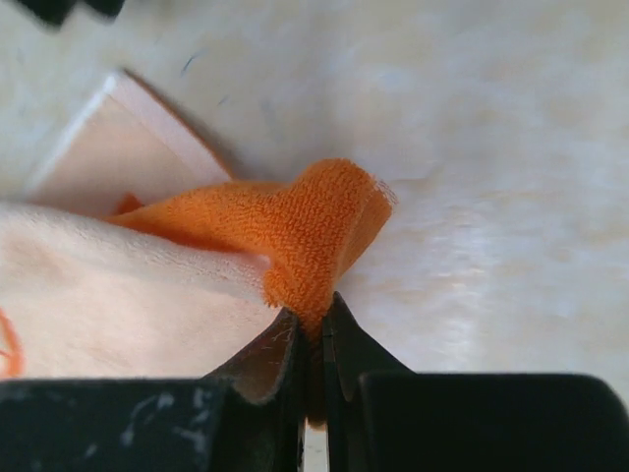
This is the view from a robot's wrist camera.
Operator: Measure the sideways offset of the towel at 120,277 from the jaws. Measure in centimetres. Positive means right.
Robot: -9.7
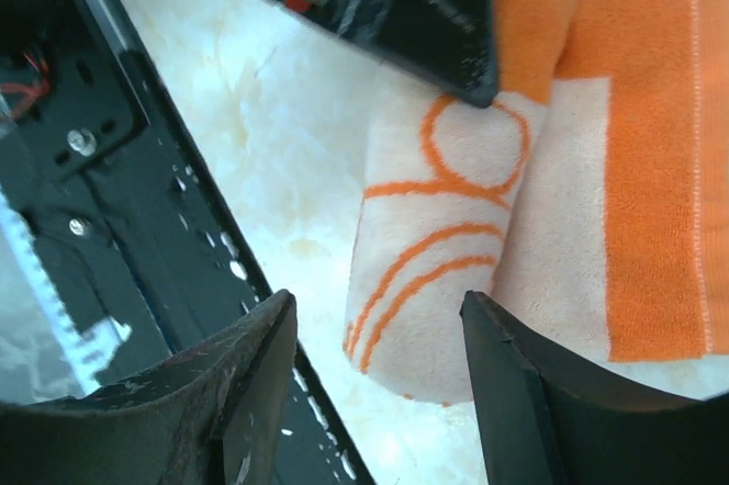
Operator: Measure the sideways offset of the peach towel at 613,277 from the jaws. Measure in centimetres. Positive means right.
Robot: 10.2
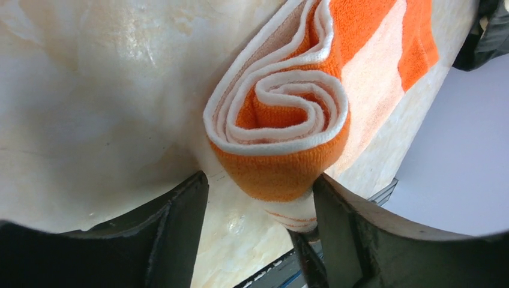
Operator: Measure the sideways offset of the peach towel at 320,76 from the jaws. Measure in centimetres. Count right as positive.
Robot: 2.9
